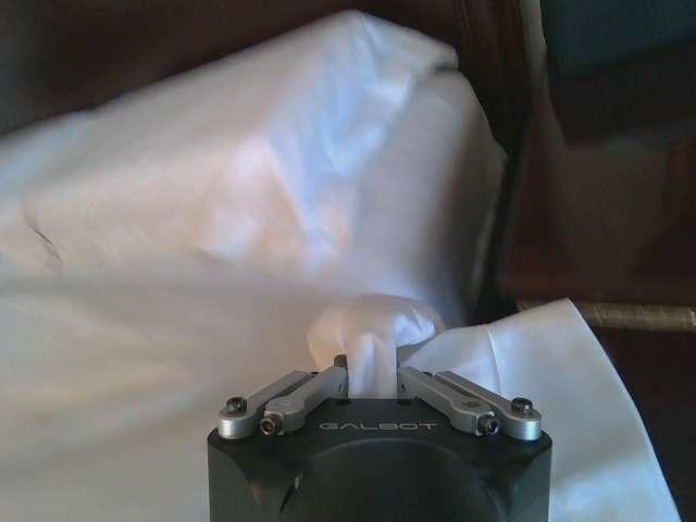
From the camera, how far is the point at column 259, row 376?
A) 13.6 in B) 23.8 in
A) 13.6 in
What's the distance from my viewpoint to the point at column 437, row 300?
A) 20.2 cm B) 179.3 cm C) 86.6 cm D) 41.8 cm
D) 41.8 cm
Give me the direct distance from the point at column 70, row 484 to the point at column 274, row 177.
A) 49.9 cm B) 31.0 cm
B) 31.0 cm
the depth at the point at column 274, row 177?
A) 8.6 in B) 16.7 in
B) 16.7 in
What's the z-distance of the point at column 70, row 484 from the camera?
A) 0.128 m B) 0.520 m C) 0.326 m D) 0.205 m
C) 0.326 m
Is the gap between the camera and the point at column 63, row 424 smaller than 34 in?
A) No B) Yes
B) Yes
